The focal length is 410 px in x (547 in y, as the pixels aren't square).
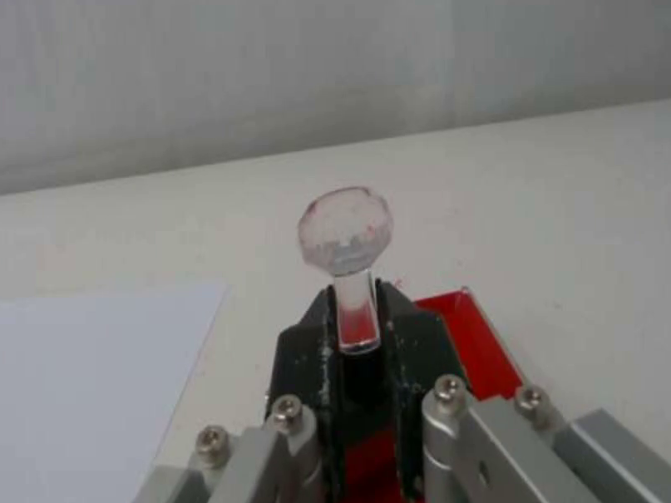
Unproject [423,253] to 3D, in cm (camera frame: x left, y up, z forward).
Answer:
(-6.3, -0.1, 29.0)

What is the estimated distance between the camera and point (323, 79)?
0.46 m

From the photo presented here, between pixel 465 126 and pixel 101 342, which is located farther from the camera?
pixel 465 126

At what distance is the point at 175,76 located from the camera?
17.81 inches

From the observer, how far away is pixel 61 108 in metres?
0.46

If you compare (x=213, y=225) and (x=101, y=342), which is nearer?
(x=101, y=342)

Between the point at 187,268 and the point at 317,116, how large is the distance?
22.5cm

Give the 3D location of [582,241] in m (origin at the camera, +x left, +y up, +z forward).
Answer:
(-0.170, 0.005, 0.276)

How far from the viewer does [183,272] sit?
30.4 cm

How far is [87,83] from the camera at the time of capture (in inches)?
17.84

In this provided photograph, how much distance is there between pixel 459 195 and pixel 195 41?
1.008 feet

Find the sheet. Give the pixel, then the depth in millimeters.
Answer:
(61, 393), 222 millimeters

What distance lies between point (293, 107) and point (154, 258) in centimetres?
21.5

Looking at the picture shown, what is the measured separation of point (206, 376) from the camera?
0.724 ft

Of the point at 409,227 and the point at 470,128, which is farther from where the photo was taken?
the point at 470,128

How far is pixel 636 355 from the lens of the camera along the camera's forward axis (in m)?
0.20

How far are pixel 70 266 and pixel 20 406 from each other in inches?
5.14

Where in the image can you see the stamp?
[345, 231]

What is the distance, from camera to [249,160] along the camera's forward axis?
457 mm
